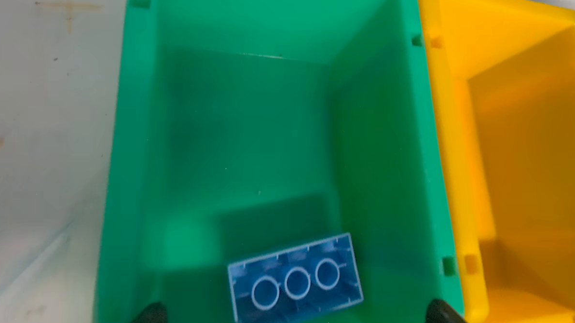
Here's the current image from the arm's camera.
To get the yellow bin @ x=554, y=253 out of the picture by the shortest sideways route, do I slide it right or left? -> right
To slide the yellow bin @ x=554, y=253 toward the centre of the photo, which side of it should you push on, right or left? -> right
